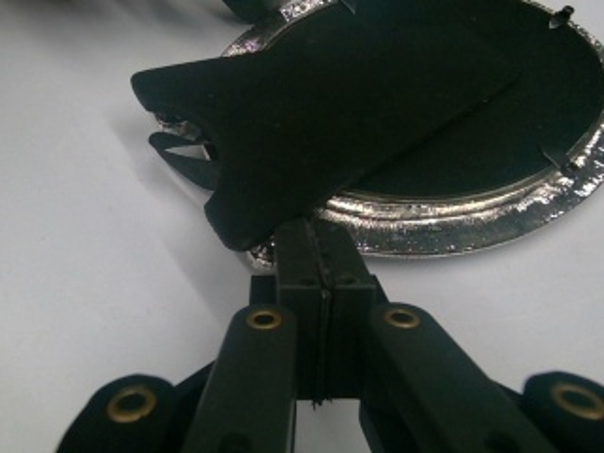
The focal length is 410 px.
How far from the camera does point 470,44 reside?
0.157 m

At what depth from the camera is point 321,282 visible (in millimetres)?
78

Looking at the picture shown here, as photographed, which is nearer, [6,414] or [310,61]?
[6,414]

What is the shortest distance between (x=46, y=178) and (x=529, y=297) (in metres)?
0.146

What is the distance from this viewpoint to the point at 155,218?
11.6 cm

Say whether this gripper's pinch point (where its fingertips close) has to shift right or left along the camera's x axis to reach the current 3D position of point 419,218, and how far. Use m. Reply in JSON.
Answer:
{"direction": "right", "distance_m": 0.028}

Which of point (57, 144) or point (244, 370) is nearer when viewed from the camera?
point (244, 370)

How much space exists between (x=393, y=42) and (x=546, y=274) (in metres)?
0.095

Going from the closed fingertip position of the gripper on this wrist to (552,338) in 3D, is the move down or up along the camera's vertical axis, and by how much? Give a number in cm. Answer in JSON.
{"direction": "down", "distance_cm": 2.4}

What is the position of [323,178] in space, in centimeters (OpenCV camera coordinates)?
(0.5, -1.2, 10.0)

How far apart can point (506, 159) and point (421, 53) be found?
0.058 metres

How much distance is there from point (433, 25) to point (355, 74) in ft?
0.170

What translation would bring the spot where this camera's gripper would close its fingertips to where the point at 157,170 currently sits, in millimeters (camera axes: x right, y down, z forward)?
(-41, -22, 1)

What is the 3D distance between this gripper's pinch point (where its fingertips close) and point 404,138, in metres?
0.041

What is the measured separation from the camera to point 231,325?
0.218 feet

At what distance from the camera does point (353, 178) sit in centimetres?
10.1

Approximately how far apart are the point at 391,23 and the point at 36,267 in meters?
0.151

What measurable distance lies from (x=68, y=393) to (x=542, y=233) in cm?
14.2

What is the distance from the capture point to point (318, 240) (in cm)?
9.1

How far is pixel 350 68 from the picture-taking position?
138mm

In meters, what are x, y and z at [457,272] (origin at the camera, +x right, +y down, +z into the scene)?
(0.042, 0.012, 0.114)

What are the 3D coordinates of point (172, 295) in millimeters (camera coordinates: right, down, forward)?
(-34, 18, 105)

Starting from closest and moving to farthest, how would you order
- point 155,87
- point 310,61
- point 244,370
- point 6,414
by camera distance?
point 244,370 → point 6,414 → point 155,87 → point 310,61

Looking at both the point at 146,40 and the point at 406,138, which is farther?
the point at 146,40

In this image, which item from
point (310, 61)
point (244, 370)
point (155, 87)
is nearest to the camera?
point (244, 370)

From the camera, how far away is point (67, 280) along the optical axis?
0.336 feet

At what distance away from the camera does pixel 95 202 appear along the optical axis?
0.378 feet
